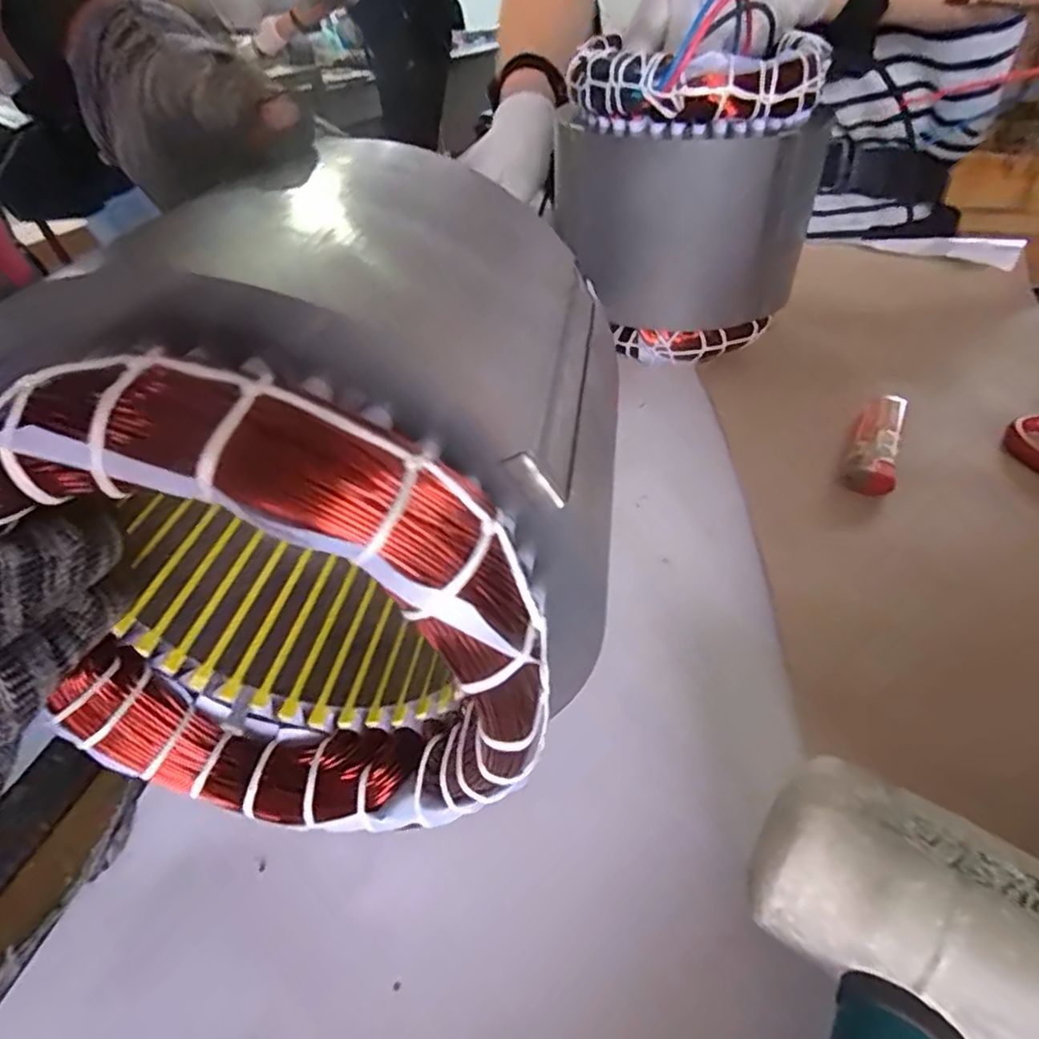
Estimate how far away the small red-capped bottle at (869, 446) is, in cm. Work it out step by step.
Edges: (885, 395), (869, 497)
True size ≈ 5.3 cm
Size in the image = √((885 − 869)² + (497 − 395)²) = 103 px
Focal length ≈ 630 px
Depth = focal length × true size / size in the image = 630 × 5.3 / 103 = 32.4 cm
